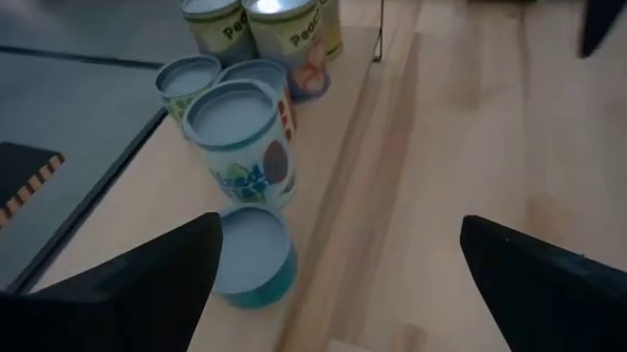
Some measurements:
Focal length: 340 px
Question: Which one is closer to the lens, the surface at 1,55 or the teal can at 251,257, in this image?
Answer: The teal can at 251,257

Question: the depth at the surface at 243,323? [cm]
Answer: 21.6 cm

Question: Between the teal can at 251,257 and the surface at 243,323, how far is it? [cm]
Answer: 4.2 cm

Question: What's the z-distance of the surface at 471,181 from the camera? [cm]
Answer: 31.1 cm

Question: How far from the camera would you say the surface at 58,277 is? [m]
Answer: 0.255 m

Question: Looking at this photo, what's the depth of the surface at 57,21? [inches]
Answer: 102.4 in

